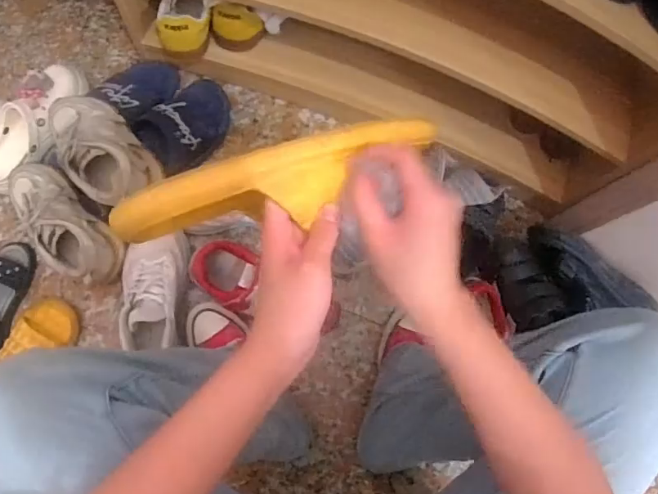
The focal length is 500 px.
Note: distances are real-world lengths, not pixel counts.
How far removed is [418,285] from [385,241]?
0.036m

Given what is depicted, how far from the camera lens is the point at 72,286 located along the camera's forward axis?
2.369ft

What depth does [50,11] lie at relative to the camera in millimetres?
841

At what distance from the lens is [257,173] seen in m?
0.334

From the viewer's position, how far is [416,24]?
23.82 inches

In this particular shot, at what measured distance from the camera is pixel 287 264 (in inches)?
12.92

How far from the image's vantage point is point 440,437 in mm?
536

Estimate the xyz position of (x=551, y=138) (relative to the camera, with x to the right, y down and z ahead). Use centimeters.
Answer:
(36.2, -19.0, 76.0)

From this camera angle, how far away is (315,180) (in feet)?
1.131

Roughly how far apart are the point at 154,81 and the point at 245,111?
160 millimetres

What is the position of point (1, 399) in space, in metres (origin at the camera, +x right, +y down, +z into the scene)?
(-0.237, 0.101, 0.294)

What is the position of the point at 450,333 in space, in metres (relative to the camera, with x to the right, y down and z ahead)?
(0.080, 0.055, 0.323)

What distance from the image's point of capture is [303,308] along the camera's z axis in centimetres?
32.3

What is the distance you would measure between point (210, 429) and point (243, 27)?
0.627 metres

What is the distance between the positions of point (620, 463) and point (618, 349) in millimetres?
98

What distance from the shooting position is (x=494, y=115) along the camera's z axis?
764mm
